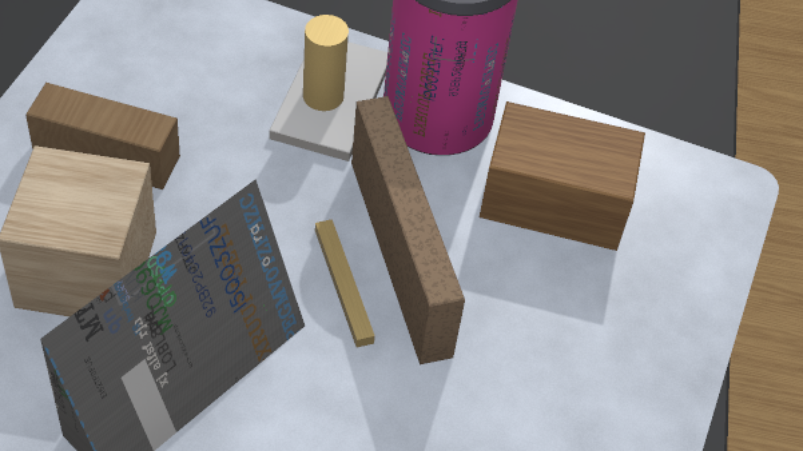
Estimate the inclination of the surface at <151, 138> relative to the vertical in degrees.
90

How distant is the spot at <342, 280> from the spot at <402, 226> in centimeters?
5.6

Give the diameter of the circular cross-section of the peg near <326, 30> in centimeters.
2.5

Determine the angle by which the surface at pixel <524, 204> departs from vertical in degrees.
0

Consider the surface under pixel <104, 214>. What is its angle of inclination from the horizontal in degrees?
0

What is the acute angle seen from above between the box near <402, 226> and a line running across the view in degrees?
74

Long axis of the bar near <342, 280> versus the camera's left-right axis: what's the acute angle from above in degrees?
72

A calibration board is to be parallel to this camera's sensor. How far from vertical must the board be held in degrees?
53

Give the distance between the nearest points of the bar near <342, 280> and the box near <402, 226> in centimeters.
1.9

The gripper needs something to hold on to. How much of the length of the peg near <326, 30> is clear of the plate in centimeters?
5.5

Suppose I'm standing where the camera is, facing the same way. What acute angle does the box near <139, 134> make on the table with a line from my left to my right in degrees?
16

